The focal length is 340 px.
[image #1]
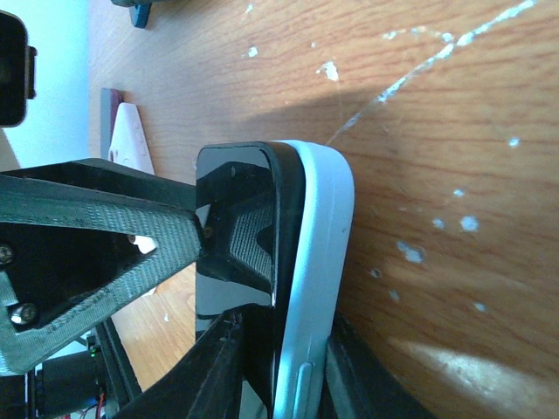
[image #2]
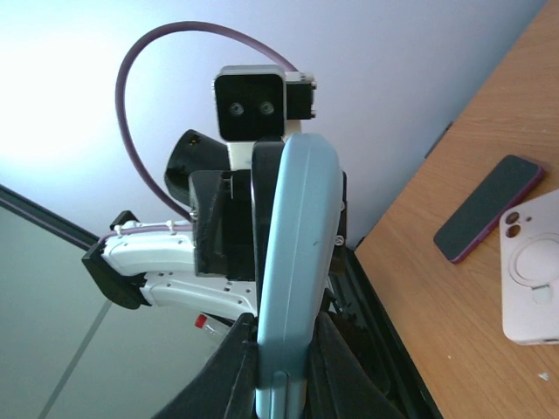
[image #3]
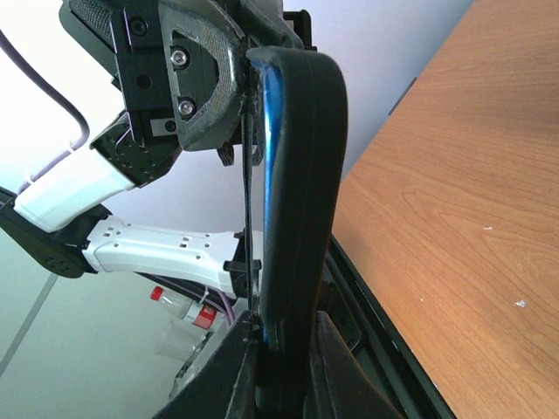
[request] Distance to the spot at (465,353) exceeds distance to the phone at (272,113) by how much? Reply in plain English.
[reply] Behind the phone at (272,113), at a greater camera distance, sits the spot at (465,353), by 8.6 inches.
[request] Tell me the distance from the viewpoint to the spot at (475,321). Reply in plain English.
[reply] By my estimate, the spot at (475,321) is 11.2 inches from the camera.
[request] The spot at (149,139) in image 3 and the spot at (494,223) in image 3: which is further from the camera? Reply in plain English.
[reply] Between the spot at (494,223) in image 3 and the spot at (149,139) in image 3, the one that lies farther from the camera is the spot at (494,223) in image 3.
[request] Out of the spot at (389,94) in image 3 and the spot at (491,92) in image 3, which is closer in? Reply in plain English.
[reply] Looking at the spot at (389,94) in image 3 and the spot at (491,92) in image 3, what sits nearer the lens is the spot at (491,92) in image 3.
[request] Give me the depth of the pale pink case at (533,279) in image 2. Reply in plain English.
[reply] In camera coordinates, the pale pink case at (533,279) in image 2 has a depth of 12.1 inches.
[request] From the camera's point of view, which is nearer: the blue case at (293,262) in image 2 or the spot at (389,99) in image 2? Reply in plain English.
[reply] In the depth comparison of the blue case at (293,262) in image 2 and the spot at (389,99) in image 2, the closer one is the blue case at (293,262) in image 2.
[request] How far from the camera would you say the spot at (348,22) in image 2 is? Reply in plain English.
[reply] The image puts the spot at (348,22) in image 2 at a depth of 25.2 inches.
